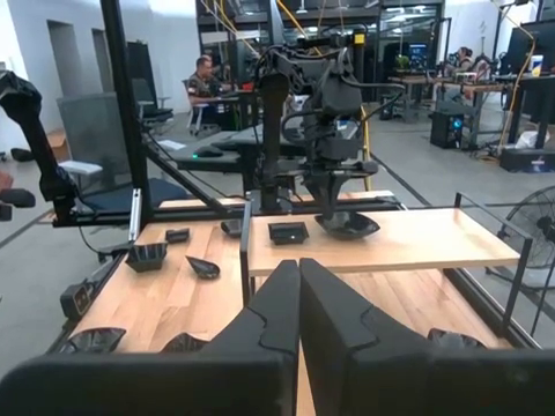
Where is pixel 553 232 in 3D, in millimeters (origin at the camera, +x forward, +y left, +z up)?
(2071, -1493, -135)

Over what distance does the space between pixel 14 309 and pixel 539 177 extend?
4.40 metres

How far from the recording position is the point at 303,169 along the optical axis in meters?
0.62

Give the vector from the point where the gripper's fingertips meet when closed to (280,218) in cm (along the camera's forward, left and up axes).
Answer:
(57.9, 0.3, -0.1)

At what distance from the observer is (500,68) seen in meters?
4.53

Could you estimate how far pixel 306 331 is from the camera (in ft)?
0.29

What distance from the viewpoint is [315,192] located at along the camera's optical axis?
63.8cm

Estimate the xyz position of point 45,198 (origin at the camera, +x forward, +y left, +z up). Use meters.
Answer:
(1.018, 0.643, 0.027)

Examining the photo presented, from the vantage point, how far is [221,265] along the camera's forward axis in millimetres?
834

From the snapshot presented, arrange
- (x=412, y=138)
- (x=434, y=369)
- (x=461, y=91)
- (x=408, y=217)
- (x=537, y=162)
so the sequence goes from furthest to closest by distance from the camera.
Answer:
(x=412, y=138) → (x=461, y=91) → (x=537, y=162) → (x=408, y=217) → (x=434, y=369)

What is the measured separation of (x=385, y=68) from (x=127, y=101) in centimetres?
498.6

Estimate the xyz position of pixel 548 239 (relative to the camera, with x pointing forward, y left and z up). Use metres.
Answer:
(2.082, -1.476, -0.173)

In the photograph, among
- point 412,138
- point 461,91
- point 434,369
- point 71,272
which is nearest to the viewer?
point 434,369

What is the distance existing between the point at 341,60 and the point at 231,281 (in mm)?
464

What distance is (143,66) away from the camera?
508.0 cm

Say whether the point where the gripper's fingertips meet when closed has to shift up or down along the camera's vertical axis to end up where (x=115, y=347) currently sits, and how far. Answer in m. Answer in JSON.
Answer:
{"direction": "down", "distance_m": 0.202}

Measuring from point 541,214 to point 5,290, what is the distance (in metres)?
3.13

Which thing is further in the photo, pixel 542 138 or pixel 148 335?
pixel 542 138

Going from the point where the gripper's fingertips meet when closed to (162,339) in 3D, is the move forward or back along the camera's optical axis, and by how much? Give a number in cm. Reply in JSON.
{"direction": "forward", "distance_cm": 50.4}

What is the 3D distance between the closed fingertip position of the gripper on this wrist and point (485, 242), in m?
0.58

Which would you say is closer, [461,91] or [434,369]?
[434,369]

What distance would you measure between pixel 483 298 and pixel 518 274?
129mm

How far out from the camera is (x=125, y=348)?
59.5 cm

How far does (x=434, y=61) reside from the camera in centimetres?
511.0

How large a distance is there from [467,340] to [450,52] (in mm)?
5368

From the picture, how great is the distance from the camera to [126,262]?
2.686 feet

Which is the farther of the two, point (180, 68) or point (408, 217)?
point (180, 68)
